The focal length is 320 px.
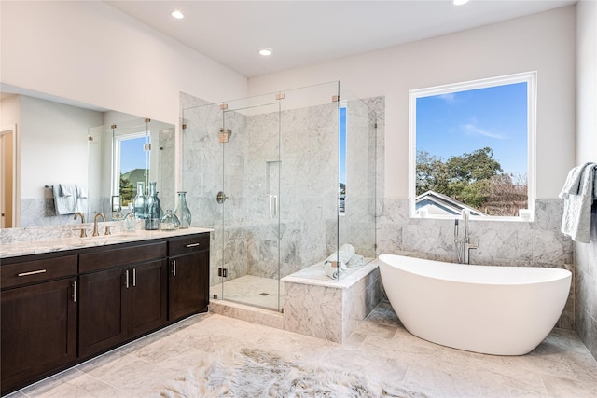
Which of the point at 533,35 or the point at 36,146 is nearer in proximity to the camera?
the point at 36,146

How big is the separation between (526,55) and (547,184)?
125 centimetres

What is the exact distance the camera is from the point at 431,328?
2.64 metres

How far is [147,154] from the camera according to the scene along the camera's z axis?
331 cm

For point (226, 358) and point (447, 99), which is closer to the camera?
point (226, 358)

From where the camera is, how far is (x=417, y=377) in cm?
215

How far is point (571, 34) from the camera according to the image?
2.87 meters

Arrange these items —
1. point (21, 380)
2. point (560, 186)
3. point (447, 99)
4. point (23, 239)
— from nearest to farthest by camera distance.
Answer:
point (21, 380)
point (23, 239)
point (560, 186)
point (447, 99)

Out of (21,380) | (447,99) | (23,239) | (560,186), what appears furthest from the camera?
(447,99)

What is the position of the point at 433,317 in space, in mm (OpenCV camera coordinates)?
(1115, 980, 2615)

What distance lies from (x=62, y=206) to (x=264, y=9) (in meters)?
2.43

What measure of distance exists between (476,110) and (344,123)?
4.82 ft

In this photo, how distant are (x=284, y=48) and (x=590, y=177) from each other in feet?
10.2

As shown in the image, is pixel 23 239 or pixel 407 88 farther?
pixel 407 88

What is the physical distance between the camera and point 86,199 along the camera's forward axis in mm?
2699

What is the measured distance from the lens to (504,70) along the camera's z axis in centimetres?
313

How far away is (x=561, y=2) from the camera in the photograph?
2795 mm

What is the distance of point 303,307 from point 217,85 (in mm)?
2971

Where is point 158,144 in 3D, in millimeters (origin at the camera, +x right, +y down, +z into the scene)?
(-1506, -580, 3393)

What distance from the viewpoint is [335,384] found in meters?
2.02

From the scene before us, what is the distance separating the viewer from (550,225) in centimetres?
294

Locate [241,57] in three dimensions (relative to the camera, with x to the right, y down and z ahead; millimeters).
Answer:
(-716, -1770, 3947)

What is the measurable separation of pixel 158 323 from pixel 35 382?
2.94 ft
